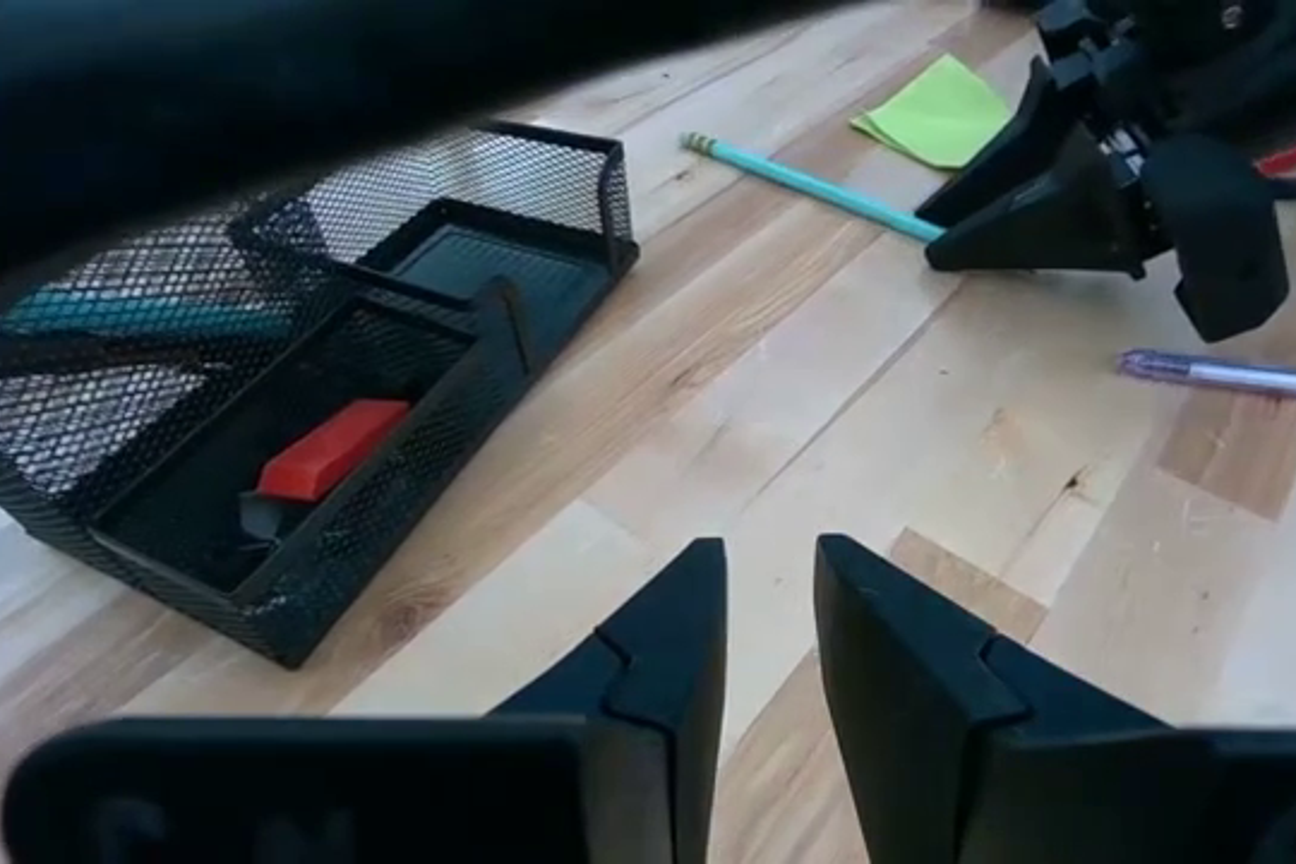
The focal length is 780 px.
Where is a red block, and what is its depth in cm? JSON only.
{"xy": [327, 454], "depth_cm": 23.3}
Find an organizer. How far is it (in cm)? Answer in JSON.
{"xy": [236, 361], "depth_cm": 24.2}
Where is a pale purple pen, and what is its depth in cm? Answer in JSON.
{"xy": [1148, 363], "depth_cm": 28.9}
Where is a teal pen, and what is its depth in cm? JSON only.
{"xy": [790, 178], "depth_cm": 37.7}
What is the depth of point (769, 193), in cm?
37.5
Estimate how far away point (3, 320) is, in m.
0.17
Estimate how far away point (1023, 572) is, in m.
0.23
